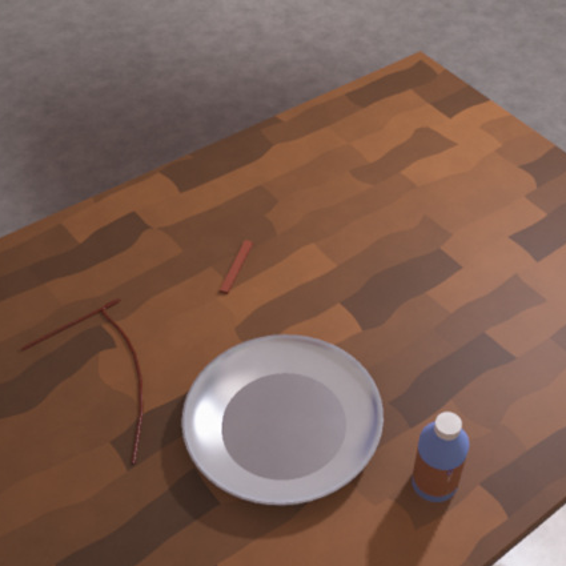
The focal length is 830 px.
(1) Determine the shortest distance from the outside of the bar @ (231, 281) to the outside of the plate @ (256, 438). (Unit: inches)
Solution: 4.7 inches.
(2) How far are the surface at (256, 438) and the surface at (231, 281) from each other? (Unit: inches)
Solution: 10.9 inches.
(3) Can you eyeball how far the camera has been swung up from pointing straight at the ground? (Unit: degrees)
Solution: 42°.
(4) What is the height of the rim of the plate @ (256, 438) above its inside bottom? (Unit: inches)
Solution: 1.0 inches.
